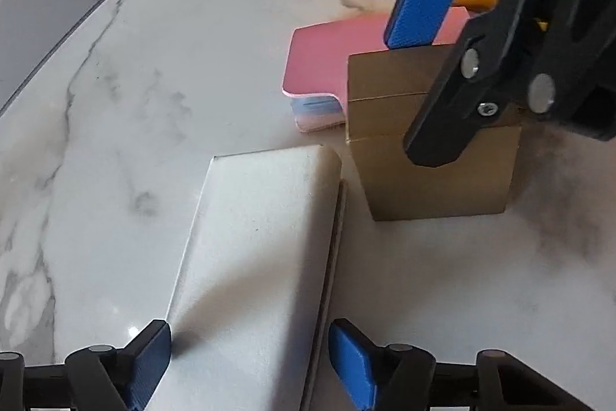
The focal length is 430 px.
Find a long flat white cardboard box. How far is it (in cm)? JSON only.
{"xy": [258, 288], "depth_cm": 15.3}
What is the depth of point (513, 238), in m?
0.15
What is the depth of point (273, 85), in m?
0.24
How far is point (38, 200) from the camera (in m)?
0.28
